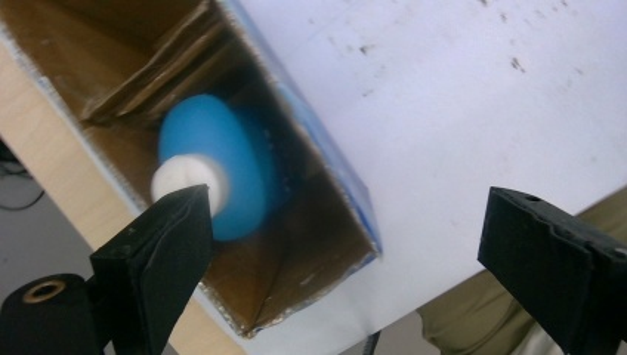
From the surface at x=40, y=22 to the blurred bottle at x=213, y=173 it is 0.16 m.
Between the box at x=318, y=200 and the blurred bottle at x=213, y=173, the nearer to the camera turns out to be the blurred bottle.
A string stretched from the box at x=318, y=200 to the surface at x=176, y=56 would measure 0.19 m.
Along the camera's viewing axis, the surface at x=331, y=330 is 0.36 m out.
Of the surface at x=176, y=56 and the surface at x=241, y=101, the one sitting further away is the surface at x=241, y=101.
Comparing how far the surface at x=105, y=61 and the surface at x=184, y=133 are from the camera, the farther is the surface at x=105, y=61.
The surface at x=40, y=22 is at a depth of 0.19 m.
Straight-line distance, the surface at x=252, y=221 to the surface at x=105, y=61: 0.17 m.
